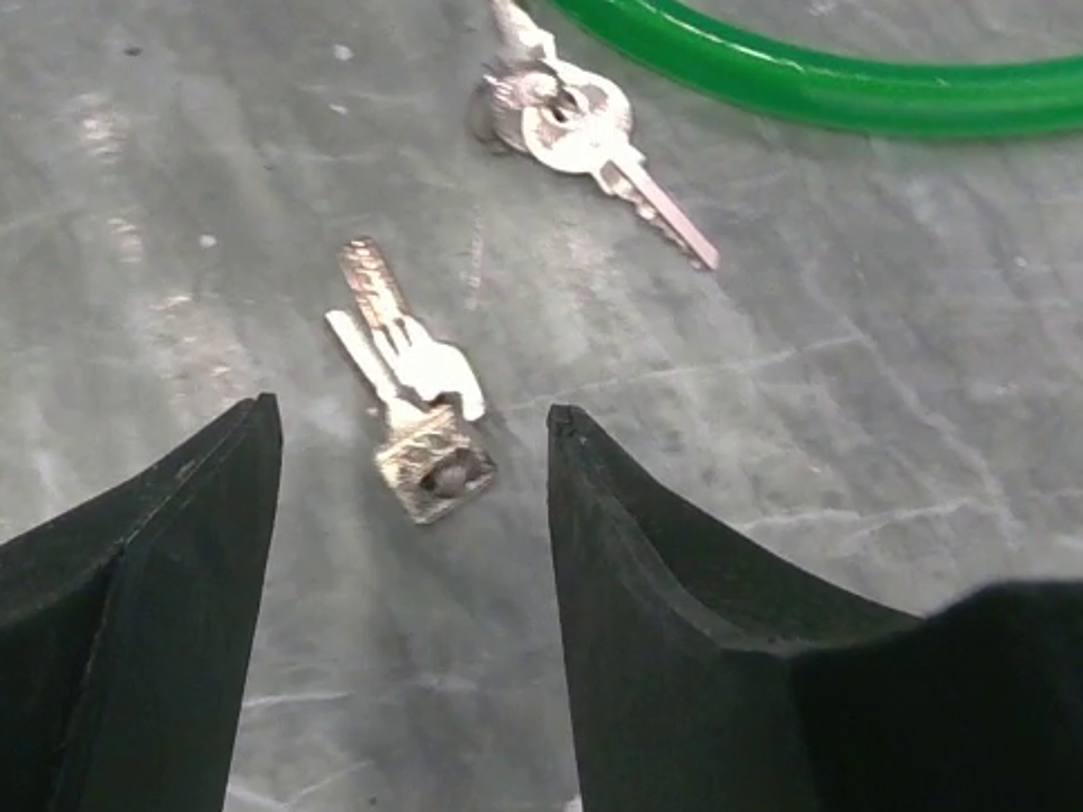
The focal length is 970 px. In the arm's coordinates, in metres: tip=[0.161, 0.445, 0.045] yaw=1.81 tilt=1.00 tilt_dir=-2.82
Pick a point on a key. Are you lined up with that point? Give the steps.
Key: pixel (437, 466)
Spot straight below the gripper: (432, 425)
Gap right in the image ~ 0.001 m
Gap up in the image ~ -0.006 m
Image right, in the arm's axes = (cos(yaw), sin(yaw)) = (cos(1.81), sin(1.81)) = (-0.237, 0.972)
Image up, in the arm's axes = (-sin(yaw), cos(yaw)) = (-0.972, -0.237)
Move = gap right * image right + gap up * image up = 0.001 * (-0.237, 0.972) + (-0.006) * (-0.972, -0.237) = (0.006, 0.002) m
Target = tip + move = (0.161, 0.445) + (0.006, 0.002) = (0.167, 0.447) m
Distance to move = sqrt(0.006**2 + 0.002**2) = 0.006 m
Lined up (within 0.02 m)? 0.006 < 0.02, so yes
